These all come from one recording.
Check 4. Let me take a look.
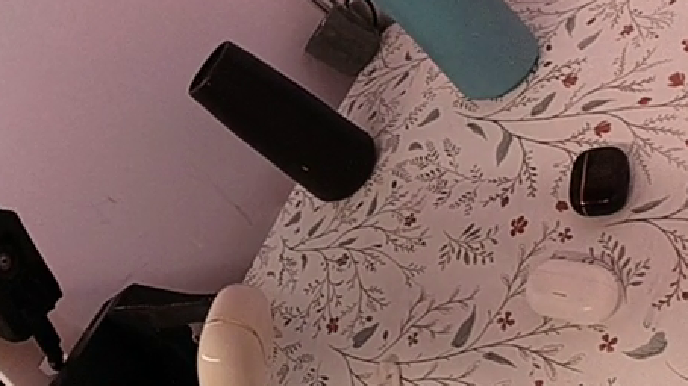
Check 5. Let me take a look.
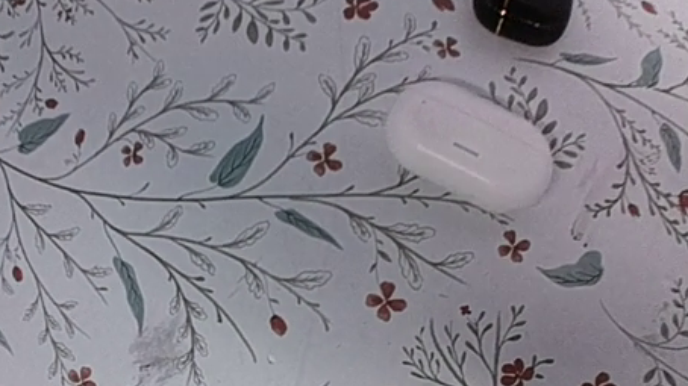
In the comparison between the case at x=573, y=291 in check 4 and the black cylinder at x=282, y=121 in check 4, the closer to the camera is the case.
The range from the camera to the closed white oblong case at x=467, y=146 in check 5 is 179 mm.
